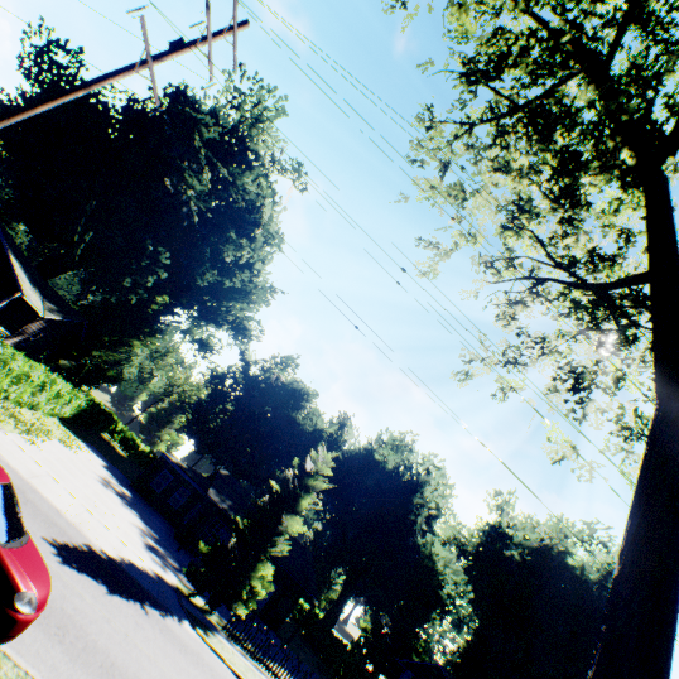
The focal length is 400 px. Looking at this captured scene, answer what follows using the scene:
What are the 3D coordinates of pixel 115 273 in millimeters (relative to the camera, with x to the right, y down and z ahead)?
(-19671, -5905, 35786)

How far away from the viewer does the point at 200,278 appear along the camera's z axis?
136ft

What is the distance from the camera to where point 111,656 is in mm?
9366

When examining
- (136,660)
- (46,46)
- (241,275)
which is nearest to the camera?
(136,660)

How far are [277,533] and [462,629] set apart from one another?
255 feet

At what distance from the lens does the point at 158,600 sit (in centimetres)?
1508

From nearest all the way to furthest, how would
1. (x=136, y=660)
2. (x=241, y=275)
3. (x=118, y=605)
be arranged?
(x=136, y=660), (x=118, y=605), (x=241, y=275)

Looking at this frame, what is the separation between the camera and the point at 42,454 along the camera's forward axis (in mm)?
19265

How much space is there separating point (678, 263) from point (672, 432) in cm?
302

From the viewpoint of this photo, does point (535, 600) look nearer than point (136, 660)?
No

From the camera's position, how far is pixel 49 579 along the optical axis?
7.53 metres

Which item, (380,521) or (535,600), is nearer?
(380,521)

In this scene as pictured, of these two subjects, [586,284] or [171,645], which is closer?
[586,284]

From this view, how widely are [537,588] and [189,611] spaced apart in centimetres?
6005

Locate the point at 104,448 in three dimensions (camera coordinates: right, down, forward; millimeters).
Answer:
(-22974, 10571, 40331)

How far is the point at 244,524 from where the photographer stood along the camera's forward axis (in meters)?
19.8

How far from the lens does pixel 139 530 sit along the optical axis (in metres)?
22.4

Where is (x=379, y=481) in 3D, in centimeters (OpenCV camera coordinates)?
(386, 1363, 3939)

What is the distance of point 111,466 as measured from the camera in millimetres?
34358

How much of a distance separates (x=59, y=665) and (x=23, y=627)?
1.81 meters

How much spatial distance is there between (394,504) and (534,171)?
122 ft

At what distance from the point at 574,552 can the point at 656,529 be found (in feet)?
227

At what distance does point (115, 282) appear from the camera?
36282mm
